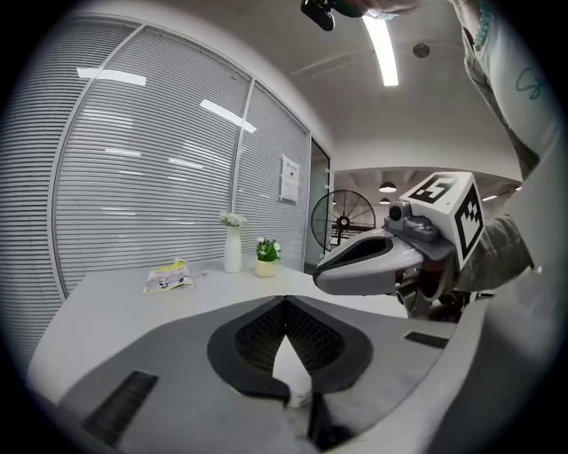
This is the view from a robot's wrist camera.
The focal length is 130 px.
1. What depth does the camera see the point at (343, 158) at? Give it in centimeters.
249.7 cm.
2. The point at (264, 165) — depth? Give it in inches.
46.7 in.
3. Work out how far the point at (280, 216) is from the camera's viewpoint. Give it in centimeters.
144.2 cm.
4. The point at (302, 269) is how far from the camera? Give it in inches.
77.4 in.
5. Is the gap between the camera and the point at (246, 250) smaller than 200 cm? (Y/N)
Y.
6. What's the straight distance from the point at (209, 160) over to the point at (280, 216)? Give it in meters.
0.882 m.
